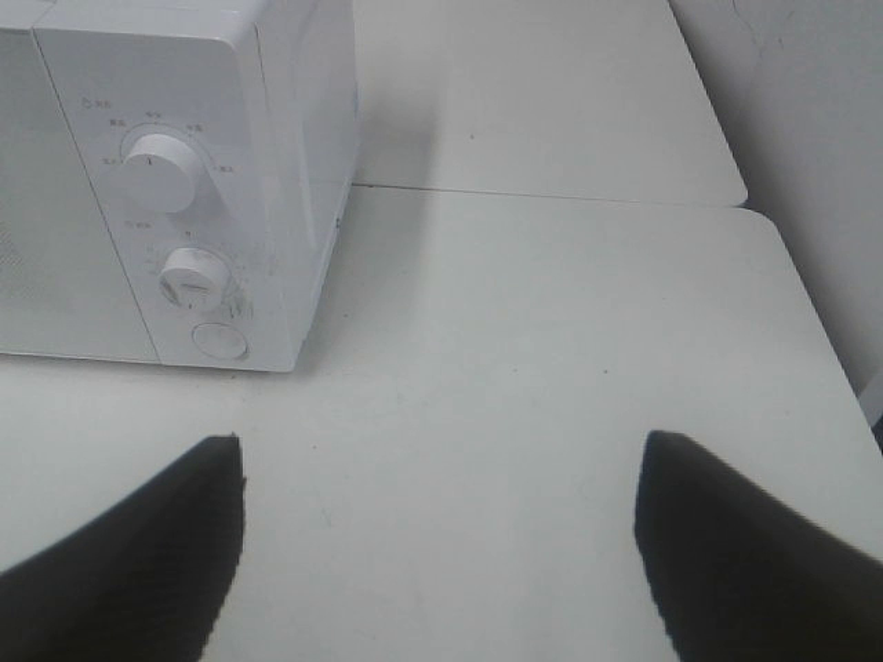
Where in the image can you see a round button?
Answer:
(218, 341)
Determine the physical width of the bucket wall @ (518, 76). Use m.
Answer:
No bucket wall in view, so I can't say.
